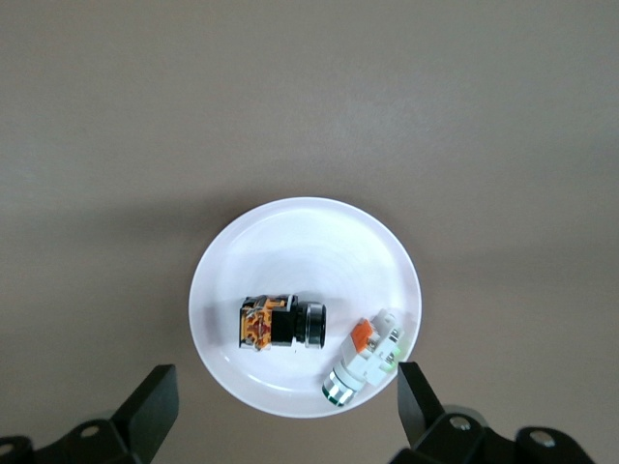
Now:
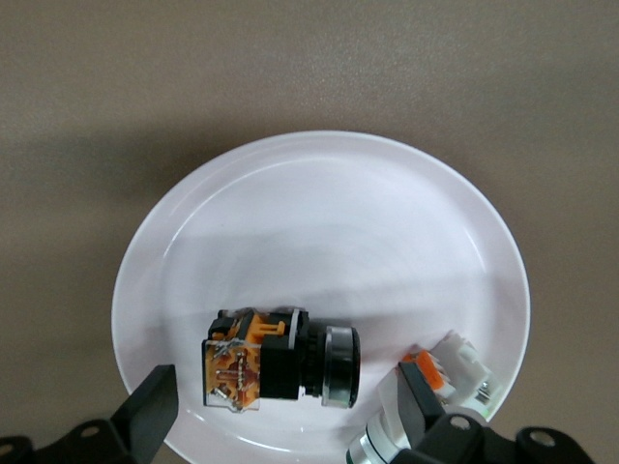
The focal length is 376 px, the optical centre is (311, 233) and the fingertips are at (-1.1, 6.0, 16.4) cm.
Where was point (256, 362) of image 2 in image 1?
[269, 320]
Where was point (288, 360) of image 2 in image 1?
[287, 318]
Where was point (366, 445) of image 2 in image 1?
[333, 378]
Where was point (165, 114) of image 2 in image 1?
[220, 188]
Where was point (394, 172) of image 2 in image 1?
[344, 218]
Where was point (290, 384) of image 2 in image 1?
[288, 332]
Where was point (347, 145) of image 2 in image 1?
[317, 204]
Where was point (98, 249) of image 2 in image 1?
[179, 264]
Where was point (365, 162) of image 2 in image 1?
[327, 212]
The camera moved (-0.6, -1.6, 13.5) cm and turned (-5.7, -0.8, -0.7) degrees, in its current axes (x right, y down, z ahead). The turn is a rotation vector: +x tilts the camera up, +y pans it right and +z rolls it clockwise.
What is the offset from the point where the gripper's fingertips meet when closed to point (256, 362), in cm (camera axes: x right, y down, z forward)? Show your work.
Match in image 1: (269, 320)
Lens distortion: small
Corrected for the turn = (269, 320) rotated by (5.7, 0.8, 0.7) degrees = (274, 281)
Disparity in y = 281 − 362 = -81 px
Pixels from centre = 281 − 233 = 48 px
Depth = (focal length × move down − pixels from centre × move ahead) ÷ disparity = (376 × (-1.6) − 48 × 13.5) ÷ (-81) = (-601.6 − 648) ÷ (-81) = -1249.6 ÷ (-81) = 15.4 cm
Right of the camera = (x − centre x) × depth ÷ focal length = (256 − 311) × 15.4 ÷ 376 = -2.3 cm
Down from the camera = (y − centre y) × depth ÷ focal length = (362 − 233) × 15.4 ÷ 376 = 5.3 cm
Offset = (right, down, depth) − fingertips = (-2.3, 5.3, 15.4) − (-1.1, 6.0, 16.4) = (-1.2, -0.7, -1.0) cm
If I closed now, would that point be between the fingertips? yes
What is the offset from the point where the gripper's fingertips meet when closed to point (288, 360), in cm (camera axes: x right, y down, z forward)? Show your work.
Match in image 1: (287, 318)
Lens distortion: small
Corrected for the turn = (287, 318) rotated by (5.7, 0.8, 0.7) degrees = (292, 279)
Disparity in y = 279 − 360 = -81 px
Pixels from centre = 279 − 233 = 46 px
Depth = (focal length × move down − pixels from centre × move ahead) ÷ disparity = (376 × (-1.6) − 46 × 13.5) ÷ (-81) = (-601.6 − 621) ÷ (-81) = -1222.6 ÷ (-81) = 15.1 cm
Right of the camera = (x − centre x) × depth ÷ focal length = (288 − 311) × 15.1 ÷ 376 = -0.9 cm
Down from the camera = (y − centre y) × depth ÷ focal length = (360 − 233) × 15.1 ÷ 376 = 5.1 cm
Offset = (right, down, depth) − fingertips = (-0.9, 5.1, 15.1) − (-1.1, 6.0, 16.4) = (0.2, -0.9, -1.3) cm
If I closed now, would that point be between the fingertips? yes
